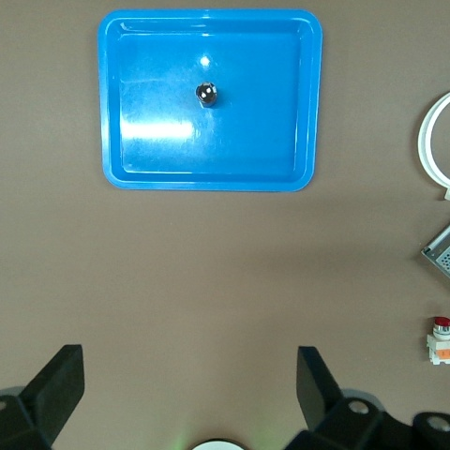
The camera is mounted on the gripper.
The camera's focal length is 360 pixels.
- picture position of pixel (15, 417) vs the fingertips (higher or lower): lower
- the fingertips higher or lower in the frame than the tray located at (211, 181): lower
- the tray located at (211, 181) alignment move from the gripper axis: right: 1 cm / up: 10 cm
